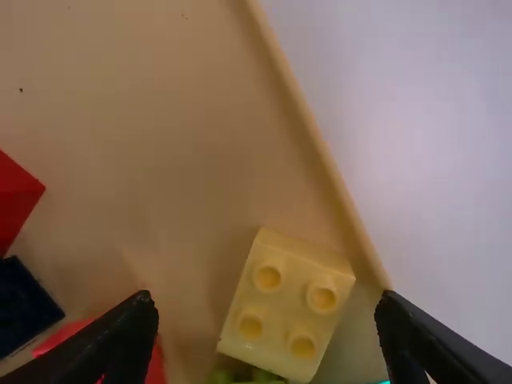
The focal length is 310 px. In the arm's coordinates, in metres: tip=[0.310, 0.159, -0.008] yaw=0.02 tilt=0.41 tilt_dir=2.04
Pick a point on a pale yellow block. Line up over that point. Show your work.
Pale yellow block: pixel (284, 312)
Spot straight below the gripper: (264, 308)
Error right in the image ≈ 0.006 m
Error up in the image ≈ -0.001 m
Image right, in the arm's axes = (cos(yaw), sin(yaw)) = (cos(0.02), sin(0.02)) = (1.000, 0.020)
Image up, in the arm's axes = (-sin(yaw), cos(yaw)) = (-0.020, 1.000)
Move = error right * image right + error up * image up = 0.006 * (1.000, 0.020) + (-0.001) * (-0.020, 1.000) = (0.006, -0.001) m
New position = tip + move = (0.310, 0.159) + (0.006, -0.001) = (0.316, 0.158) m
Length of the move = sqrt(0.006^2 + (-0.001)^2) = 0.006 m
Already lined up (within 0.02 m)? 0.006 < 0.02, so yes
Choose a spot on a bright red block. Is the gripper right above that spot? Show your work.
Bright red block: pixel (12, 201)
Spot straight below the gripper: (264, 308)
Error right in the image ≈ -0.090 m
Error up in the image ≈ 0.032 m
Image right, in the arm's axes = (cos(yaw), sin(yaw)) = (cos(0.02), sin(0.02)) = (1.000, 0.020)
Image up, in the arm's axes = (-sin(yaw), cos(yaw)) = (-0.020, 1.000)
Move = error right * image right + error up * image up = -0.090 * (1.000, 0.020) + 0.032 * (-0.020, 1.000) = (-0.091, 0.030) m
New position = tip + move = (0.310, 0.159) + (-0.091, 0.030) = (0.219, 0.189) m
Length of the move = sqrt((-0.091)^2 + 0.030^2) = 0.096 m
Lined up (within 0.02 m)? 0.096 >= 0.02, so no
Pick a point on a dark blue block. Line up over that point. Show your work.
Dark blue block: pixel (23, 304)
Spot straight below the gripper: (264, 308)
Error right in the image ≈ -0.089 m
Error up in the image ≈ -0.006 m
Image right, in the arm's axes = (cos(yaw), sin(yaw)) = (cos(0.02), sin(0.02)) = (1.000, 0.020)
Image up, in the arm's axes = (-sin(yaw), cos(yaw)) = (-0.020, 1.000)
Move = error right * image right + error up * image up = -0.089 * (1.000, 0.020) + (-0.006) * (-0.020, 1.000) = (-0.089, -0.008) m
New position = tip + move = (0.310, 0.159) + (-0.089, -0.008) = (0.221, 0.151) m
Length of the move = sqrt((-0.089)^2 + (-0.008)^2) = 0.089 m
Already lined up (within 0.02 m)? 0.089 >= 0.02, so no
